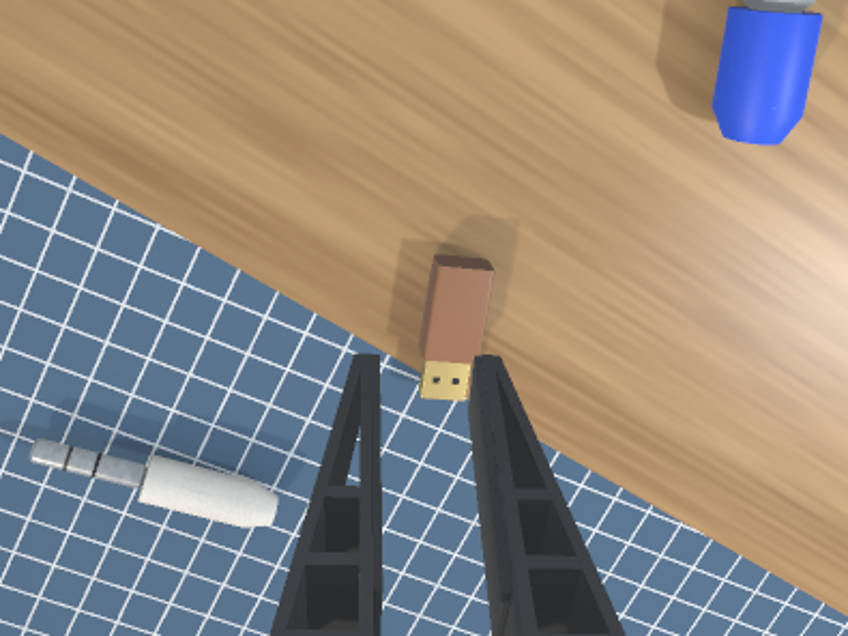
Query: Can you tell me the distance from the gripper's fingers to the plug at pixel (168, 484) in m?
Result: 0.124 meters.
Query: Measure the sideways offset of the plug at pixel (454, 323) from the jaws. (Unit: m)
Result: Right 0.014 meters.
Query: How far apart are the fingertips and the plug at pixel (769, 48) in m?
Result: 0.125 meters.
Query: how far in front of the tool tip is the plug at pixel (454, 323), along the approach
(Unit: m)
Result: 0.073 meters.
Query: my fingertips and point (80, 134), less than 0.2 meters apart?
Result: Yes.
